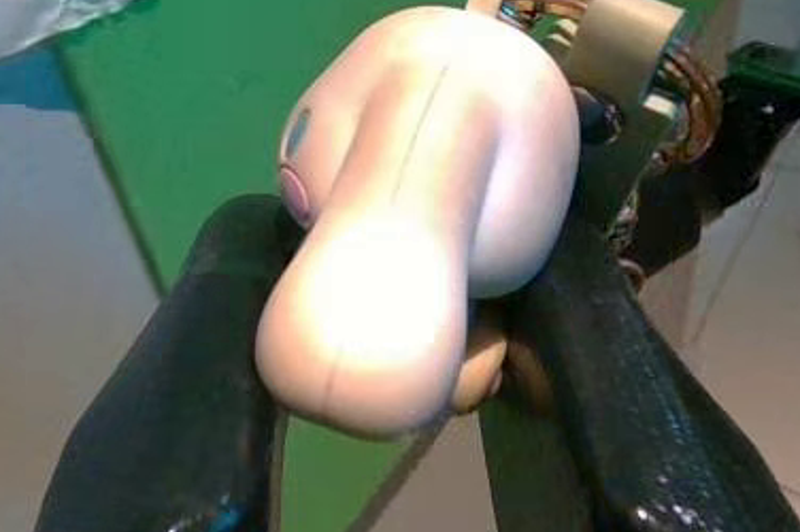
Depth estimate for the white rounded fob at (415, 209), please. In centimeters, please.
6.8
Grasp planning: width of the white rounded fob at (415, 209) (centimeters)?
2.5
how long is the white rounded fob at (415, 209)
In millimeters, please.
38
